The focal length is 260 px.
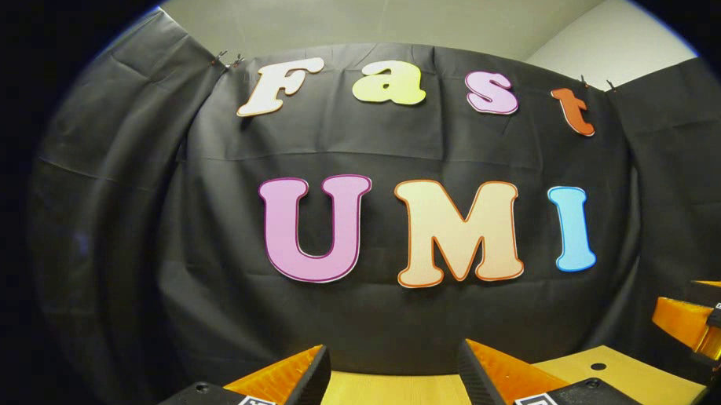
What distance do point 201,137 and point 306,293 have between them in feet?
2.287

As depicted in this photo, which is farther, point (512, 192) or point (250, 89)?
point (250, 89)

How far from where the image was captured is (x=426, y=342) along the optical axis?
54.1 cm

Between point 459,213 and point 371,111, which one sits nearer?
point 459,213

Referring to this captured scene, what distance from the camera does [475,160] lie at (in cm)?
62.5

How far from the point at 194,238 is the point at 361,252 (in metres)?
0.522

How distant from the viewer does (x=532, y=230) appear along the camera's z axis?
541mm

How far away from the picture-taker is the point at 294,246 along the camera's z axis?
2.099ft

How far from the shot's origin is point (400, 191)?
2.058 feet

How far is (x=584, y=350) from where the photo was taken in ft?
1.352

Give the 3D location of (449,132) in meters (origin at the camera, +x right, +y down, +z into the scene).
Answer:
(0.248, -0.239, 0.672)

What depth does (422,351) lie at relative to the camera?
0.539 metres

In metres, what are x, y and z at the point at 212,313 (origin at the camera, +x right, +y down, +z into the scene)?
(-0.464, 0.350, 0.593)

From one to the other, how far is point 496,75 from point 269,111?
0.801m

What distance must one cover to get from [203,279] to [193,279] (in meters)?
0.040

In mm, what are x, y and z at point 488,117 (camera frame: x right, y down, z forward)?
(373, -311, 659)

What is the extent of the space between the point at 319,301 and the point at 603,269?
85.5 centimetres

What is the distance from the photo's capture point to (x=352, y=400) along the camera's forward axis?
1.359ft

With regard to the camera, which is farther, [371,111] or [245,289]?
[371,111]

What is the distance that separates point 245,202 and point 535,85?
108.4 cm

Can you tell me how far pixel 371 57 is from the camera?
78.4 centimetres
